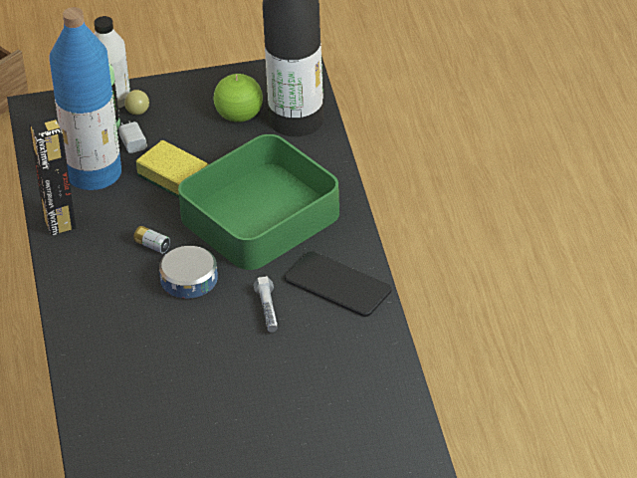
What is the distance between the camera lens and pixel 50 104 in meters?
3.716

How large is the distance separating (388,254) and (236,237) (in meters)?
0.993

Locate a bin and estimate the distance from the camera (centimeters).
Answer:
[259, 201], 352.1 centimeters

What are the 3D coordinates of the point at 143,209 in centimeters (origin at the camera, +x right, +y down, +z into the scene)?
(-26.9, -4.5, 352.1)

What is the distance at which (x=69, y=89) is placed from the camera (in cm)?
342.3

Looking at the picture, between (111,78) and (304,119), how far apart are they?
0.310 metres

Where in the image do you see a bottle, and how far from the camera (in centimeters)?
(85, 105), 344.2 centimeters

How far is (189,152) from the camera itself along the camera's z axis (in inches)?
142.35

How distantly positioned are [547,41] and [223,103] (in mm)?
1350

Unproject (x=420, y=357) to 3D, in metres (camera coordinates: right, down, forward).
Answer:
(0.185, 0.214, 4.136)

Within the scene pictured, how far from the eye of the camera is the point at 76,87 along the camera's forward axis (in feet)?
11.214

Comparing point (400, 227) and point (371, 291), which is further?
point (400, 227)

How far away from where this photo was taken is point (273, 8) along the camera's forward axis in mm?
3482

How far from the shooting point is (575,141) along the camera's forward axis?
14.958 ft

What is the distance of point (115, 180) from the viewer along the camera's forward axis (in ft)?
11.717

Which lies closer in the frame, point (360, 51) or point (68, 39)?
point (68, 39)

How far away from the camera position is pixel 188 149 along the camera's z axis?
11.880 feet

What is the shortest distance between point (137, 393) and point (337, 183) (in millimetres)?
472

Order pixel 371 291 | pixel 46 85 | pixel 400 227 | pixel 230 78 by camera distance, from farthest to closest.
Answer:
1. pixel 46 85
2. pixel 400 227
3. pixel 230 78
4. pixel 371 291
